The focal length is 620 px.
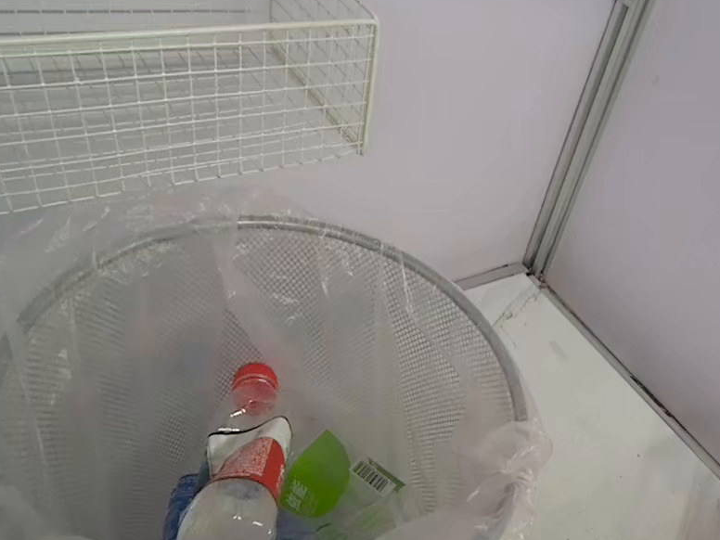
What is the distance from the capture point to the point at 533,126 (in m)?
0.781

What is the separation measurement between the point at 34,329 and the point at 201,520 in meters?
0.120

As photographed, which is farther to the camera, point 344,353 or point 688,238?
point 688,238

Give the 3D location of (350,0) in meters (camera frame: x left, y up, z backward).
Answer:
(0.001, 0.148, -0.411)

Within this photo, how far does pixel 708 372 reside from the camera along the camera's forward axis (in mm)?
727

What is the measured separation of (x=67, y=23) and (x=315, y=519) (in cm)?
35.1

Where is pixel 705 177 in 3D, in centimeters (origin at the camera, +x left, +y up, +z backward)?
(-40.2, 10.0, -69.3)

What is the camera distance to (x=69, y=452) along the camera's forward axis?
0.351 m

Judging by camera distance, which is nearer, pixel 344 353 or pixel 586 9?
pixel 344 353

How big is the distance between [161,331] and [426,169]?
1.325 ft

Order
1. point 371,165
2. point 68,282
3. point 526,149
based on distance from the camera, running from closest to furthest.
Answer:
point 68,282 < point 371,165 < point 526,149

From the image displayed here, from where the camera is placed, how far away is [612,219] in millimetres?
818

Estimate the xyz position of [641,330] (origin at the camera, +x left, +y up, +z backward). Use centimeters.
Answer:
(-38.8, -7.7, -80.9)

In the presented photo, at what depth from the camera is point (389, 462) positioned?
0.462 meters

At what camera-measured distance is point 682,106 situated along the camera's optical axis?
0.704m

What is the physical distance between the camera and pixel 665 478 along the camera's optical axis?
650 millimetres

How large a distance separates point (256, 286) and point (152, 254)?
66 millimetres

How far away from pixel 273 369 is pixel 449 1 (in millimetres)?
368

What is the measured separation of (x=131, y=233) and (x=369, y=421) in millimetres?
198

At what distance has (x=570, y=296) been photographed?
2.990 feet

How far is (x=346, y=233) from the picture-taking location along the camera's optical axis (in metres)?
0.426

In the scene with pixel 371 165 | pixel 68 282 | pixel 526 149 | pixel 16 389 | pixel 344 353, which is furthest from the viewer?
pixel 526 149

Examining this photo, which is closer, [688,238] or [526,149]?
[688,238]
